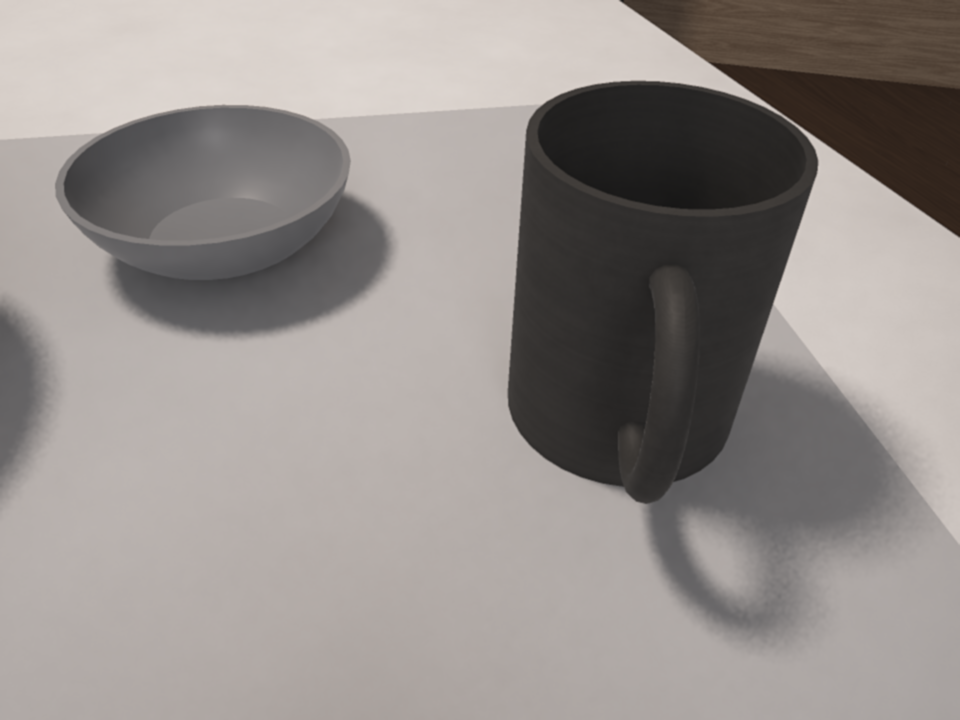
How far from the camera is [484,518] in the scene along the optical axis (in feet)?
0.793

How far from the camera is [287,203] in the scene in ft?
1.173

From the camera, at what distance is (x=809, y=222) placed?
14.61 inches

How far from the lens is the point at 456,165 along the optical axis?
0.400 m

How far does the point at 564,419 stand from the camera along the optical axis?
0.798 ft

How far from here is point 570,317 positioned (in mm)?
219

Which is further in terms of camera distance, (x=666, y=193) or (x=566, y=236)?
(x=666, y=193)

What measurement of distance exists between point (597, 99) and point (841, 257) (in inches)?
6.51

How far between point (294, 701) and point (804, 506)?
15.6 centimetres

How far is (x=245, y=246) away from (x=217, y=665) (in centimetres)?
14.4

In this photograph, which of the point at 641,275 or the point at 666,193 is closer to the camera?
the point at 641,275

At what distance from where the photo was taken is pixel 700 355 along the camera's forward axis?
218mm

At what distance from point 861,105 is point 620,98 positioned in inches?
92.07

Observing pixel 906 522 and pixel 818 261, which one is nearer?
pixel 906 522

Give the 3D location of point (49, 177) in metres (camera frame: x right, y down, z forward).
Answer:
(-0.199, -0.084, 0.380)

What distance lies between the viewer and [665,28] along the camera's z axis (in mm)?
2424

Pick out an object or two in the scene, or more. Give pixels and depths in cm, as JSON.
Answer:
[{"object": "mug", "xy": [640, 252], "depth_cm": 19.7}]

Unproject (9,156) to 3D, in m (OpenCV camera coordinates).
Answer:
(-0.226, -0.098, 0.394)
